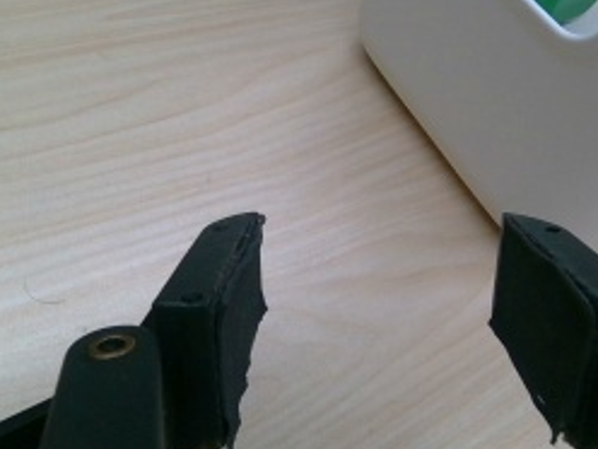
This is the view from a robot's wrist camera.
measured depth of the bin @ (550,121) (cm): 16.0
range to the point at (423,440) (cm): 16.3
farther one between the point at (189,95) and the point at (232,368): point at (189,95)
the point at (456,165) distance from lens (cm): 21.2
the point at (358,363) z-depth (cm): 17.5
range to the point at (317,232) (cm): 20.2
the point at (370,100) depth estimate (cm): 24.6
